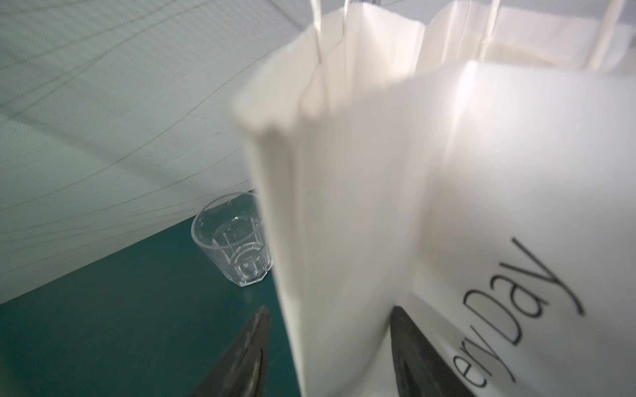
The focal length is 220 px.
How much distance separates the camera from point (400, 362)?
82 millimetres

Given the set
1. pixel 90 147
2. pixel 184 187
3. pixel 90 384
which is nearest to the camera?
pixel 90 384

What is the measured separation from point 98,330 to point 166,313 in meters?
0.072

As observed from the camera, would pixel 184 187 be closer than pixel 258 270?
No

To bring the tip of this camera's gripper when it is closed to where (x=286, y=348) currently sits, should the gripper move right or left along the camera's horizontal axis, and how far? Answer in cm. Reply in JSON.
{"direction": "left", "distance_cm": 4.4}

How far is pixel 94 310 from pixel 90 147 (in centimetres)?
19.2

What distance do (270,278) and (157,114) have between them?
27.0 centimetres

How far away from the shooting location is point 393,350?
0.304 ft

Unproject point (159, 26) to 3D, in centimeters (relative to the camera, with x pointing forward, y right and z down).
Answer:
(27.9, -20.9, -19.6)

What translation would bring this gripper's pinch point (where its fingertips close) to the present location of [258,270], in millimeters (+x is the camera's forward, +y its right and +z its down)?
(195, -88, 42)

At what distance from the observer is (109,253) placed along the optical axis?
1.131 feet

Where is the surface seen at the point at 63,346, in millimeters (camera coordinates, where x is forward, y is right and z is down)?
(247, -289, 157)

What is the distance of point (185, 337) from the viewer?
0.251m

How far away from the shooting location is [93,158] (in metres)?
0.296

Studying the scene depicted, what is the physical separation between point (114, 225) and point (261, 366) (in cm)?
40.2

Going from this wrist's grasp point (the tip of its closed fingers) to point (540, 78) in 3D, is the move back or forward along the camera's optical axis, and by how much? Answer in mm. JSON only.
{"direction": "back", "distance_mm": 44}

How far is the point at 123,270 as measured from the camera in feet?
1.028

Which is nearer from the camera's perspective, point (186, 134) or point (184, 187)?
point (186, 134)

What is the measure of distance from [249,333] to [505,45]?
0.485 feet

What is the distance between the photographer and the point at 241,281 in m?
0.285

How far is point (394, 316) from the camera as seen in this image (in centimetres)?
8.9

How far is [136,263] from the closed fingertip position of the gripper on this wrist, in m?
0.357

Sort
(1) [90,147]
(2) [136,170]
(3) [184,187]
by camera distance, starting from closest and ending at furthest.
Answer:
(1) [90,147] < (2) [136,170] < (3) [184,187]

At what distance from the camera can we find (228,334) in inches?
9.92

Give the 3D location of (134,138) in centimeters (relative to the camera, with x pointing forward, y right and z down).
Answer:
(31.4, -27.0, -7.3)

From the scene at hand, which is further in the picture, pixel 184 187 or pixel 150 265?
pixel 184 187

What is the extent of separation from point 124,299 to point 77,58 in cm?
26.9
